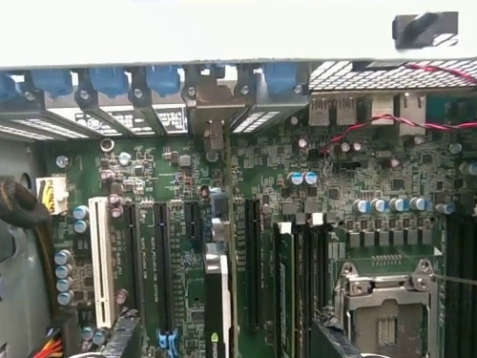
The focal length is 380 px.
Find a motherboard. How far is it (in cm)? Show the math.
Location: (273, 231)
Opposite edges: (60, 286), (448, 246)
Size in the image = √((448 - 60)² + (286 - 246)²) = 390 px
True size ≈ 27.1 cm
Depth = focal length × true size / size in the image = 380 × 27.1 / 390 = 26.4 cm
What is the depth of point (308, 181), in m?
0.25
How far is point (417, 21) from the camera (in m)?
0.10
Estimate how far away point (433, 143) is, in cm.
26.0
